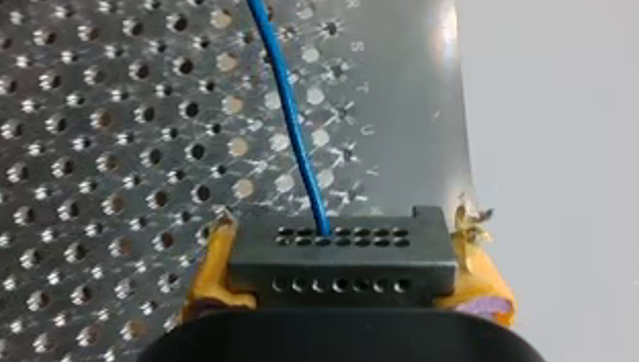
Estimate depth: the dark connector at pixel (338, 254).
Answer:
4.6 in
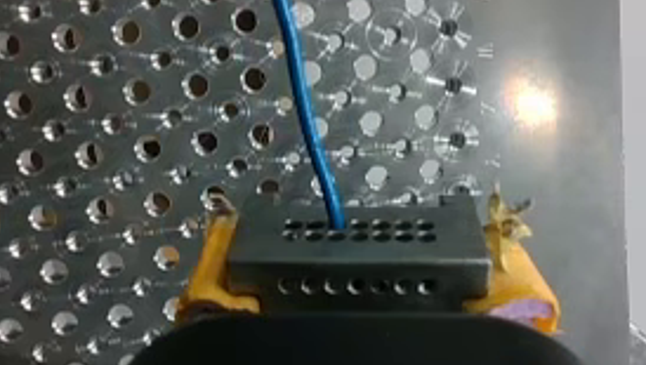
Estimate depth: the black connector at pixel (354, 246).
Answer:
4.7 in
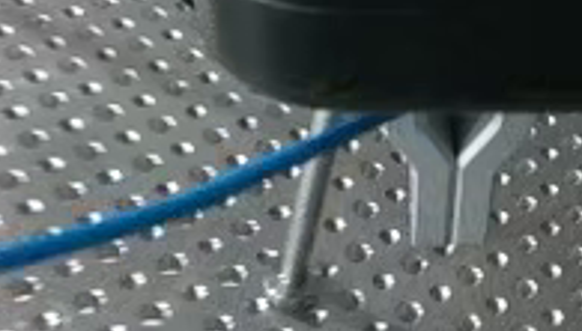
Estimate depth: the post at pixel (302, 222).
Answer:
10.8 in
